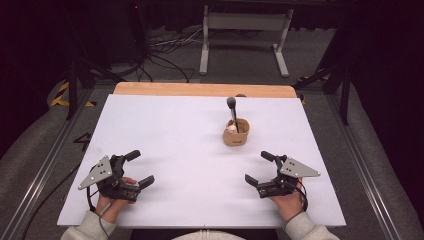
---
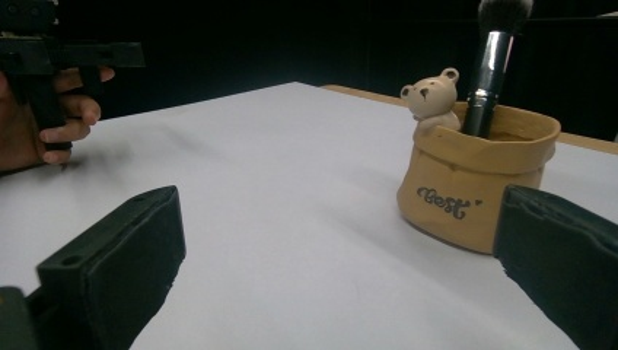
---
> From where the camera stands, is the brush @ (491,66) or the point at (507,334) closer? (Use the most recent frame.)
point at (507,334)
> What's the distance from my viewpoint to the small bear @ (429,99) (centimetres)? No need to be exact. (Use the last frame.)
18
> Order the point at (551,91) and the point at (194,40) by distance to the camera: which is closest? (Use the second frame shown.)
point at (194,40)
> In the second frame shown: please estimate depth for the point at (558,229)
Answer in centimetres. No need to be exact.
7
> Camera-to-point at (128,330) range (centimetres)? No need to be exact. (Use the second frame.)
6
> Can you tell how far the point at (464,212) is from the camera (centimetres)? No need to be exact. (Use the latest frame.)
19
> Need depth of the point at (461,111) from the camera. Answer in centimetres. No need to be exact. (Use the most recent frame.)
22
